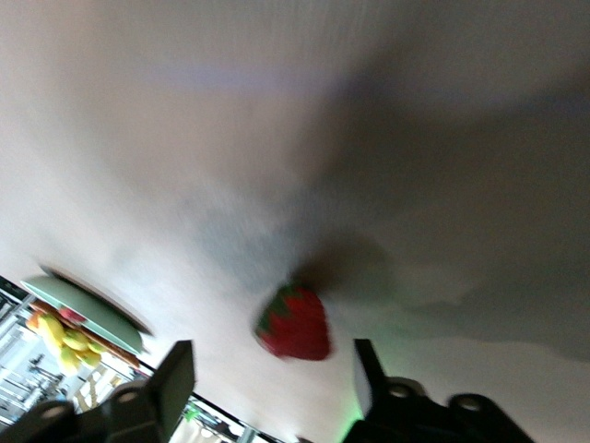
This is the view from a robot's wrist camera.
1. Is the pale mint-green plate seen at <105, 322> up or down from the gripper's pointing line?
down
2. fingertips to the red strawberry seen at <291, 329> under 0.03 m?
yes
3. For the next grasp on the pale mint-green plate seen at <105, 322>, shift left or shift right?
left
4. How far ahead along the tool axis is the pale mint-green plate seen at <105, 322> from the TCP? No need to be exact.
11 in
